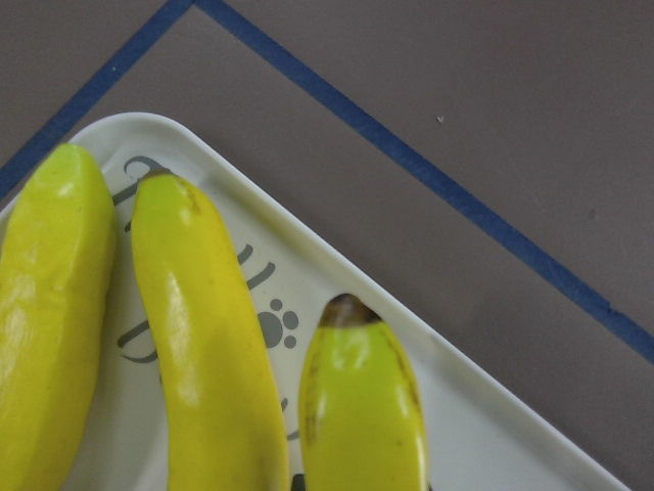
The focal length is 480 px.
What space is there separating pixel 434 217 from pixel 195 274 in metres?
0.10

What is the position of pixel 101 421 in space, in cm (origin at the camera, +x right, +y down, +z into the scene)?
(-8.9, 6.8, 18.7)

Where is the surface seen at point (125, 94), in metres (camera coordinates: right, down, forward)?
(-0.090, -0.068, 0.211)

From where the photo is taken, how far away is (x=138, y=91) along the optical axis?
0.692 feet

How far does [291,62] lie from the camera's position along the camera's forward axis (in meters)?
0.22

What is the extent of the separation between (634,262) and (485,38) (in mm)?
121

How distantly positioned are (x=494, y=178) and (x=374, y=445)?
0.13 meters

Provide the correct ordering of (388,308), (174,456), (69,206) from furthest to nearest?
(388,308), (69,206), (174,456)

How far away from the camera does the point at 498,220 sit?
0.21 meters

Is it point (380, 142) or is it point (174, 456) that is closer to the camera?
point (174, 456)

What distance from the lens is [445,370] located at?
0.19 metres

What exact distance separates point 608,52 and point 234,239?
194mm

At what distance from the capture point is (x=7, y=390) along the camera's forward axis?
6.13 inches

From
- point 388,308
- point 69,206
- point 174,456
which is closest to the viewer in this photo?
point 174,456

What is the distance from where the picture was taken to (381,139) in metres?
0.21

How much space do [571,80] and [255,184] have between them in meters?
0.15

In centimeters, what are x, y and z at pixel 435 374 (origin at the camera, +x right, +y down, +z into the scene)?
(4.4, 5.1, 19.3)

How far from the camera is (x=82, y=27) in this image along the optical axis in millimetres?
215

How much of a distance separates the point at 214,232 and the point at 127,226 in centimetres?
5.2

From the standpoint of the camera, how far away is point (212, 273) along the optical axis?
6.41 inches

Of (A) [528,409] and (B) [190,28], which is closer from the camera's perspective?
(A) [528,409]

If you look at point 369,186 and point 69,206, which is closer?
point 69,206

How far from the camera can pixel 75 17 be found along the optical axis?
0.22 metres
